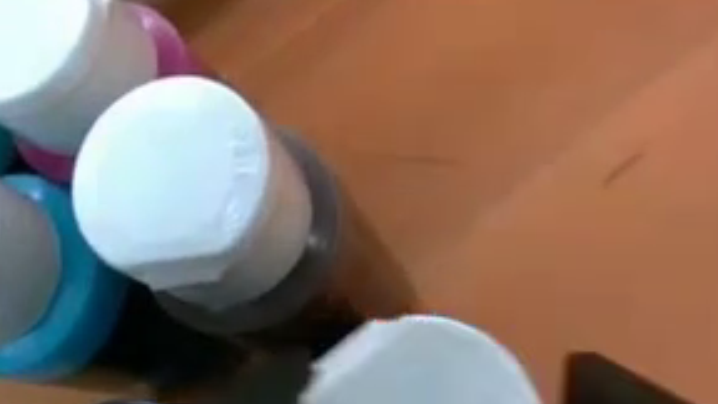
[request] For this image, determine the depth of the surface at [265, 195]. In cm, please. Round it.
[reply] 10cm
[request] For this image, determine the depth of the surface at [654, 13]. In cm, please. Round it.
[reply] 20cm
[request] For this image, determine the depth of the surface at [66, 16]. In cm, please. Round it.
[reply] 11cm
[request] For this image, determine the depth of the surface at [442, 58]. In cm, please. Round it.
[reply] 21cm
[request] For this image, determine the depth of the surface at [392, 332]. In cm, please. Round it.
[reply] 9cm
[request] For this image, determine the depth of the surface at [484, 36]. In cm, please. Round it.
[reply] 21cm
